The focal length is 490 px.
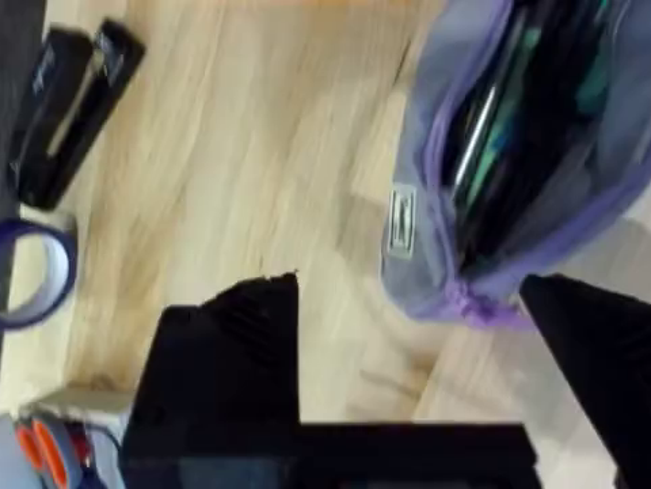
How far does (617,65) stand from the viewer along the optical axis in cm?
22.9

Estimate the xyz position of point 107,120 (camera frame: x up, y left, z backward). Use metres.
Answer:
(0.104, 0.183, -0.408)

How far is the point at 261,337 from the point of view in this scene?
5.88 inches

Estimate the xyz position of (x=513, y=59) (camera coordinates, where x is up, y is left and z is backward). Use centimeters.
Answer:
(9.2, -9.3, -25.2)

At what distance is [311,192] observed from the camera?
0.35 metres

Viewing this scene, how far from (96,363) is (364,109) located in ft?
1.12

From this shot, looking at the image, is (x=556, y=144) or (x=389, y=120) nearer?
(x=556, y=144)

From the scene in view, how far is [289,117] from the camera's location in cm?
34.9

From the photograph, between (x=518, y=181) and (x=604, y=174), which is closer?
(x=604, y=174)

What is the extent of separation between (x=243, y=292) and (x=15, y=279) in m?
0.42

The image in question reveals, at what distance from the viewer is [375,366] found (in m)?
0.36

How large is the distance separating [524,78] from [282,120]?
163 millimetres

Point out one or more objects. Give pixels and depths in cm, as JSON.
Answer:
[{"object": "bag", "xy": [547, 150], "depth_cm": 26.2}, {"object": "pens", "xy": [506, 122], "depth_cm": 25.7}]

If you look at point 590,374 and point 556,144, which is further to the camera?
point 556,144

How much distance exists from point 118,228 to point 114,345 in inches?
4.36

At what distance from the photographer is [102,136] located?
1.353 feet

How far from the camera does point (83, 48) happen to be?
1.135ft

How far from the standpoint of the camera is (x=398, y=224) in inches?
10.93
